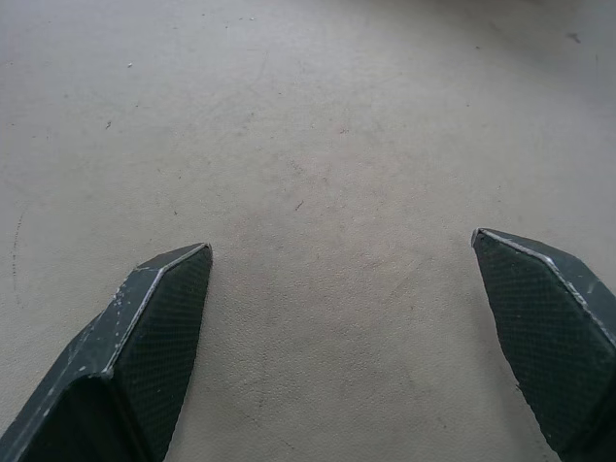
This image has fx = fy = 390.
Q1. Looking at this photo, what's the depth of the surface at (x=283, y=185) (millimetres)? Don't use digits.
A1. one hundred twenty millimetres

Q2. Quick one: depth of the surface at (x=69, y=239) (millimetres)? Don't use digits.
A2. one hundred five millimetres

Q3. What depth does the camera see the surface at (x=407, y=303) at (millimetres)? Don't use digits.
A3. one hundred three millimetres

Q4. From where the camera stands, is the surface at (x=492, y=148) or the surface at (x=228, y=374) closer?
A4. the surface at (x=228, y=374)

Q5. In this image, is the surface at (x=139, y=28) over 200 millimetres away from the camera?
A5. nope

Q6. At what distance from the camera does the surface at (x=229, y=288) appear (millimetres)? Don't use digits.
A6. one hundred two millimetres

